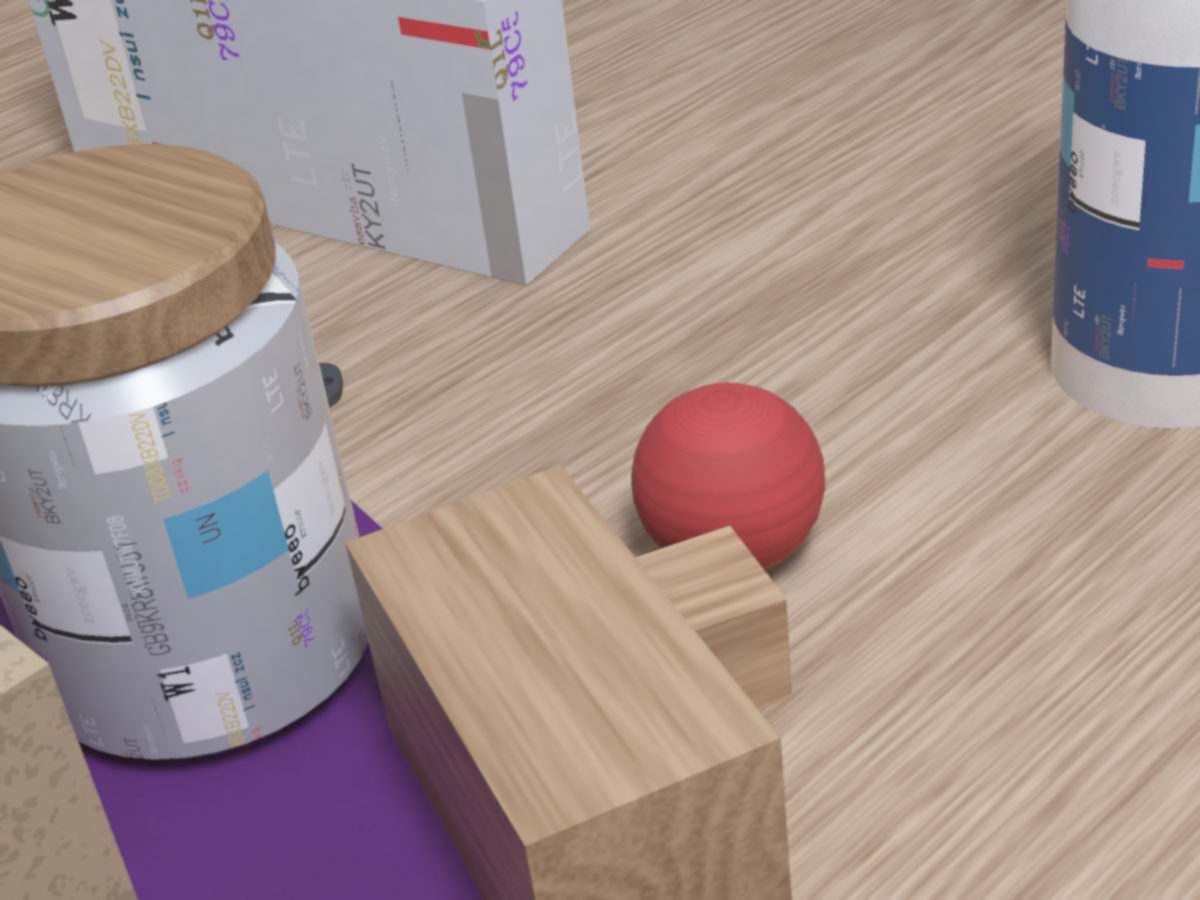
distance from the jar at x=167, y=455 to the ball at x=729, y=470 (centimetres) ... 11.7
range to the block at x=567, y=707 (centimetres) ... 31.7
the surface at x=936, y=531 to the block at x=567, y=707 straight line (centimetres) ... 13.6
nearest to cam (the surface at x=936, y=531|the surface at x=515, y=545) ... surface at x=515, y=545
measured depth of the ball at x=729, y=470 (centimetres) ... 39.0
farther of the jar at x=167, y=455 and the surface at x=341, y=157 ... surface at x=341, y=157
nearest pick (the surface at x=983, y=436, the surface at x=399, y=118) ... surface at x=983, y=436
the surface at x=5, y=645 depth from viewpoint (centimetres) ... 23.5
